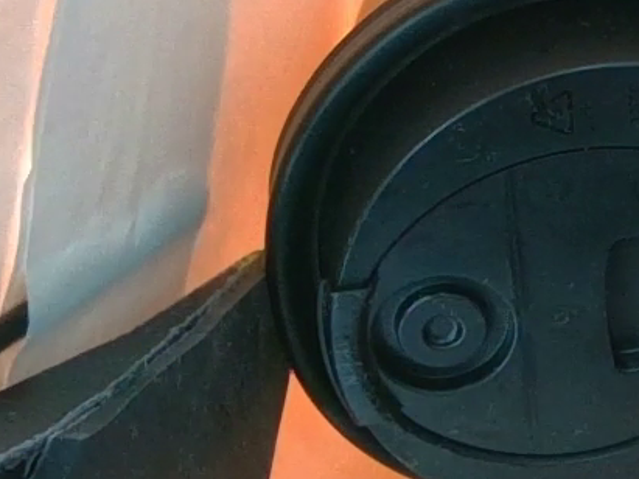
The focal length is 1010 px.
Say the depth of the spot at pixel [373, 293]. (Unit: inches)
Approximately 4.9 in.

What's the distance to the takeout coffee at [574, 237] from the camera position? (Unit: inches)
Depth: 4.8 in.

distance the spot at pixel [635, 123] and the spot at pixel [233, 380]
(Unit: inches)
Estimated: 2.2 in.

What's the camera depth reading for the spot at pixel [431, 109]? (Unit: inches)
That's 4.6 in.

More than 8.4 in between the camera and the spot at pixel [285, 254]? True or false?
false

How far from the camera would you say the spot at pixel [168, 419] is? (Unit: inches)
Roughly 4.3 in.

